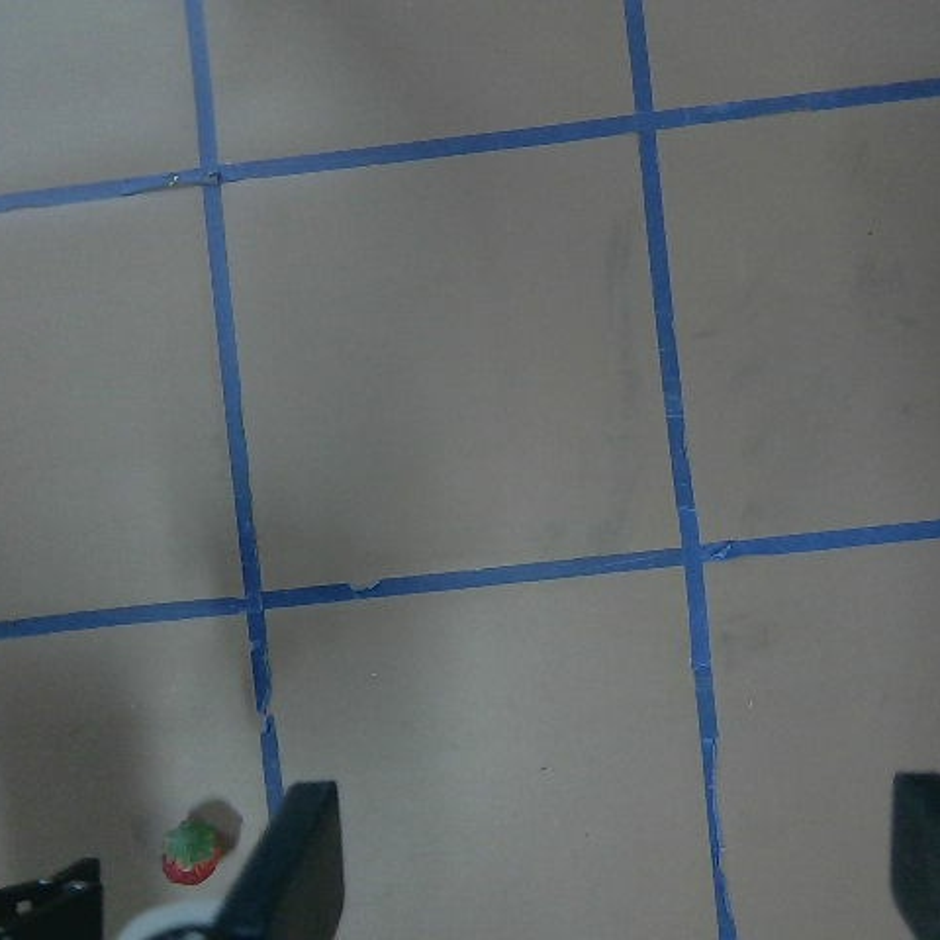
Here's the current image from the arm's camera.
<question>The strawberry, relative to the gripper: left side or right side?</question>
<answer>Left</answer>
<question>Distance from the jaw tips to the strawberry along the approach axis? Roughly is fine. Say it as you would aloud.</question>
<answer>Thirty centimetres</answer>
